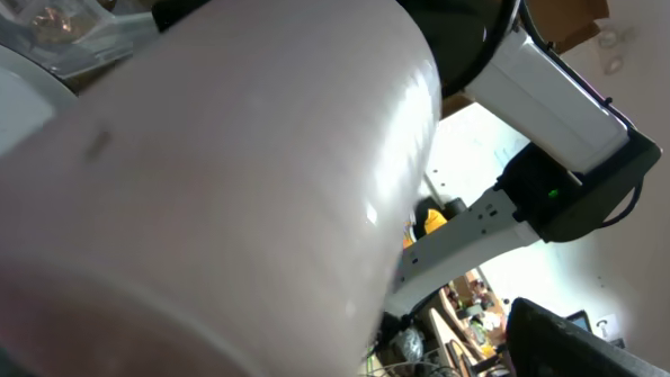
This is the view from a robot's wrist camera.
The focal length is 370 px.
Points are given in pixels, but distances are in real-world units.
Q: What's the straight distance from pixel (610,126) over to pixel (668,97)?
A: 10.2 ft
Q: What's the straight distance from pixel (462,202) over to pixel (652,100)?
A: 4.8 ft
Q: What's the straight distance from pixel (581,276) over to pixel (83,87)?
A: 13.2 ft
